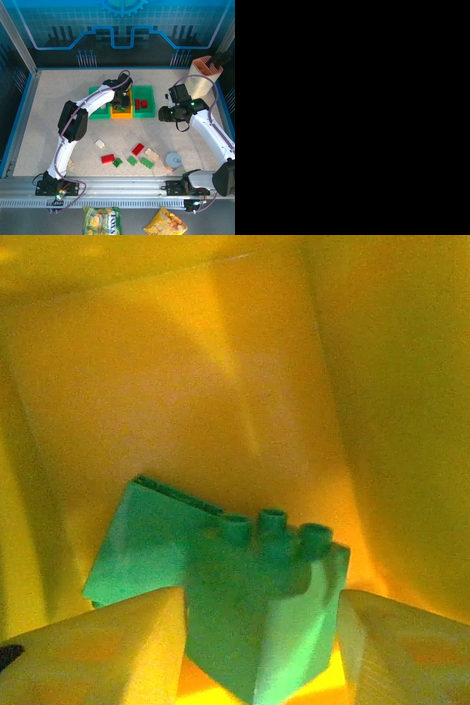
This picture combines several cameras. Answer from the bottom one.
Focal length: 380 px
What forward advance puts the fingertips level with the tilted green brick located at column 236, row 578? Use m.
0.006 m

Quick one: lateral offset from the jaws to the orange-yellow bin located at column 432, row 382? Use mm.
right: 33 mm

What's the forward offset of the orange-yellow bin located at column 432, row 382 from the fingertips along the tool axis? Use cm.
0.8 cm

